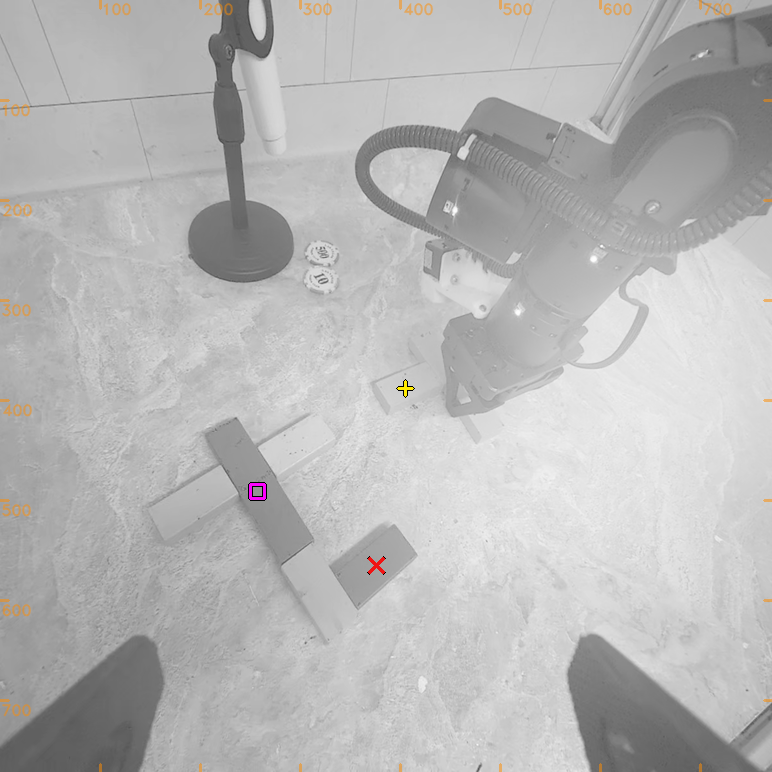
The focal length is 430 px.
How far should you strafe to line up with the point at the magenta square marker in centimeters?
The side-to-side move that centers the gripper on the point at the magenta square marker is 8.6 centimeters to the left.
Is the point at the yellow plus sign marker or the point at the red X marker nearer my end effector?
Looking at the point at the yellow plus sign marker and the point at the red X marker, the one closer to the robot's fingers is the point at the red X marker.
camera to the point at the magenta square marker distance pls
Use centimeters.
In this image, the depth of the point at the magenta square marker is roughly 33.9 centimeters.
